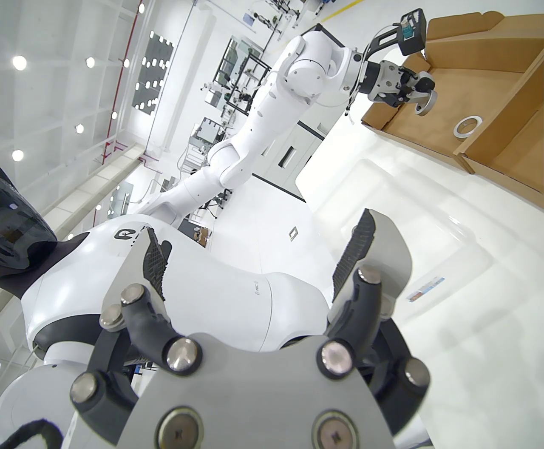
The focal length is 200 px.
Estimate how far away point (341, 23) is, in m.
2.891
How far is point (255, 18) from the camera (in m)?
3.923
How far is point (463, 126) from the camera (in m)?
0.365
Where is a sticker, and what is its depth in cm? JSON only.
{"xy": [429, 285], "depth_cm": 33.2}
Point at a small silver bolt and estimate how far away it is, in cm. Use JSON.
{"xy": [133, 292], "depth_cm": 7.7}
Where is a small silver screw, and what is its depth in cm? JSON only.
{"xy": [337, 360], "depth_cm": 5.3}
